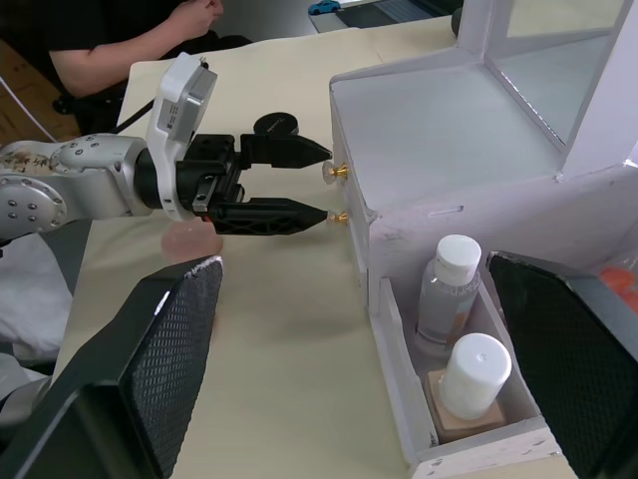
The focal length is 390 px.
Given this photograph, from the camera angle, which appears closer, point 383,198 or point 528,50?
point 383,198

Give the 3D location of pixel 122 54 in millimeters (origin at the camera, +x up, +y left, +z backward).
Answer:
(389, 418, -824)

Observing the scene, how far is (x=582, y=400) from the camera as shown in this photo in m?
0.07

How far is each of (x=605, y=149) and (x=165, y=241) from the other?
355 mm

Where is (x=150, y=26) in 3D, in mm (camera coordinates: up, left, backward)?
(486, 389, -892)

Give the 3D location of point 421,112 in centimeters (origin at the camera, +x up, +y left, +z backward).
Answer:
(9.2, -7.6, -28.8)

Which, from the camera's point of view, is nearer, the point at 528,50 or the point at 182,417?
the point at 182,417

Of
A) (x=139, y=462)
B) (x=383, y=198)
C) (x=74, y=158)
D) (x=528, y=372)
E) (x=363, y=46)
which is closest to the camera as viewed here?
(x=139, y=462)

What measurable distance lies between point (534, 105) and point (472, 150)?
6.7 cm

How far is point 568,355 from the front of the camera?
71mm

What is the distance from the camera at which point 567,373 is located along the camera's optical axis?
7.1 cm

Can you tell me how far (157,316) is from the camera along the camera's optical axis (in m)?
0.07

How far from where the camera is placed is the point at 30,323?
0.88 meters

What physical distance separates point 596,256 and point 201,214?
0.29 metres

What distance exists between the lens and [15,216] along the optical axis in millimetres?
293

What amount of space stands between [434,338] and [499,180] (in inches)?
4.15

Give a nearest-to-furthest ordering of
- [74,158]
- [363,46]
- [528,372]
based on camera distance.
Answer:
[528,372] → [74,158] → [363,46]

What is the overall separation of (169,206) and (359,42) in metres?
0.50

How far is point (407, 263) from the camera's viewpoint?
0.25m

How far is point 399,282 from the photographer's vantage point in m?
0.27

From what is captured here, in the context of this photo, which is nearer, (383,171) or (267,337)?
(383,171)

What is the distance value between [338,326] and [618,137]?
0.22 m

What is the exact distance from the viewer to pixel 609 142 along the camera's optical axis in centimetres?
20.9
